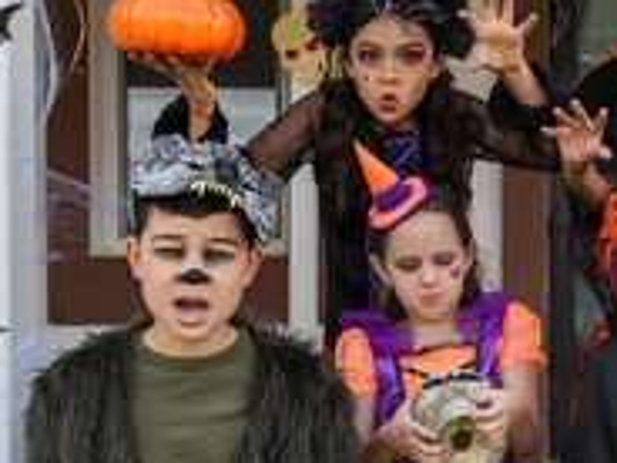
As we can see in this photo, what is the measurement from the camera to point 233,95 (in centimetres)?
542

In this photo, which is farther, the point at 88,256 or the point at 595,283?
the point at 88,256

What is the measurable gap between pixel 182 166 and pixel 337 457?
0.58 m

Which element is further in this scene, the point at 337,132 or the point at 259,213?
the point at 337,132

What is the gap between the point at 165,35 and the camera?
284 centimetres

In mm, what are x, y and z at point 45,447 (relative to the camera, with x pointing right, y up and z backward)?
(-457, -379, -2272)

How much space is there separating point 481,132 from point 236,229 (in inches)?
32.1

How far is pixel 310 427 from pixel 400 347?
33cm

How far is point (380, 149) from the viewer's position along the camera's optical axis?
2818 mm

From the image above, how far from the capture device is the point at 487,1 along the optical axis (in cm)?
257

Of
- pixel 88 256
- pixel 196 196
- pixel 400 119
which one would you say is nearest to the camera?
pixel 196 196

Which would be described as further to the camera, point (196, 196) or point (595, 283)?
point (595, 283)

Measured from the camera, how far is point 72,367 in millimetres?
2310

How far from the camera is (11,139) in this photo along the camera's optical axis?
119 inches

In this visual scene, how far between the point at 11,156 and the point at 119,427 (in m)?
1.00

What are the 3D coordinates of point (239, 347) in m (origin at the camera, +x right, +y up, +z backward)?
(-0.12, -0.21, -2.34)

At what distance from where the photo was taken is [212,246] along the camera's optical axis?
2.26 metres

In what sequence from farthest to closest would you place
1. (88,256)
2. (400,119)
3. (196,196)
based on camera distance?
(88,256) → (400,119) → (196,196)

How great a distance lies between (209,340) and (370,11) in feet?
2.66

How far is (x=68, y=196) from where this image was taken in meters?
5.34

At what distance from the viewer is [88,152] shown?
5279 mm

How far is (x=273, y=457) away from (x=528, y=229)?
2.96m

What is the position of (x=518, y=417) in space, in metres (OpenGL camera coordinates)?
(0.39, -0.34, -2.31)
